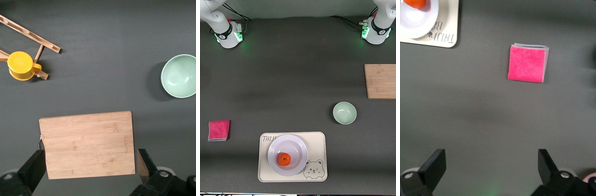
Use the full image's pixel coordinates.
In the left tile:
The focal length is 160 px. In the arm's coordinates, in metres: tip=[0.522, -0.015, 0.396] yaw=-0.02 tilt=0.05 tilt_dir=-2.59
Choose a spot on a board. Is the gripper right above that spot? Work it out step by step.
Board: pixel (88, 145)
Going straight down, the gripper lands at: (104, 104)
Offset right in the picture ~ -0.059 m
Offset up in the picture ~ -0.148 m
Picture right, in the arm's axes = (cos(yaw), sin(yaw)) = (cos(-0.02), sin(-0.02)) = (1.000, -0.020)
Picture up, in the arm's axes = (-sin(yaw), cos(yaw)) = (0.020, 1.000)
Move = offset right * picture right + offset up * picture up = -0.059 * (1.000, -0.020) + (-0.148) * (0.020, 1.000) = (-0.062, -0.147) m
Goal = tip + move = (0.522, -0.015) + (-0.062, -0.147) = (0.460, -0.162) m
Length of the move = sqrt((-0.062)**2 + (-0.147)**2) = 0.160 m
Lined up (within 0.02 m)? 0.160 >= 0.02, so no
